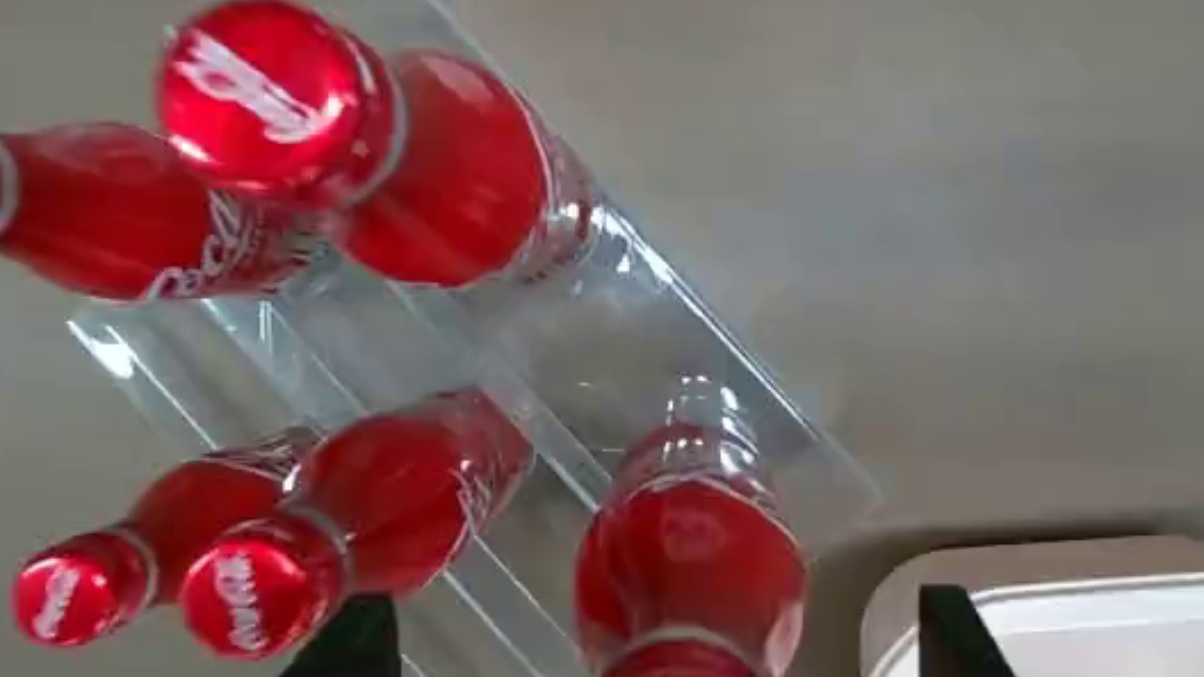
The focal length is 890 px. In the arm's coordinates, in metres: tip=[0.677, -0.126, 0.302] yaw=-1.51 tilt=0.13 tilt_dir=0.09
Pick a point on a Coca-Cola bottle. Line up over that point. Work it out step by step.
Coca-Cola bottle: at (384, 502)
Spot straight below the gripper: (666, 593)
Error right in the image ≈ -0.074 m
Error up in the image ≈ 0.002 m
Image right, in the arm's axes = (cos(yaw), sin(yaw)) = (cos(-1.51), sin(-1.51)) = (0.061, -0.998)
Image up, in the arm's axes = (-sin(yaw), cos(yaw)) = (0.998, 0.061)
Move = error right · image right + error up · image up = -0.074 · (0.061, -0.998) + 0.002 · (0.998, 0.061) = (-0.003, 0.074) m
New position = tip + move = (0.677, -0.126) + (-0.003, 0.074) = (0.674, -0.052) m
Length of the move = √((-0.003)² + 0.074²) = 0.074 m
Lined up already (within 0.02 m)? 0.074 ≥ 0.02, so no
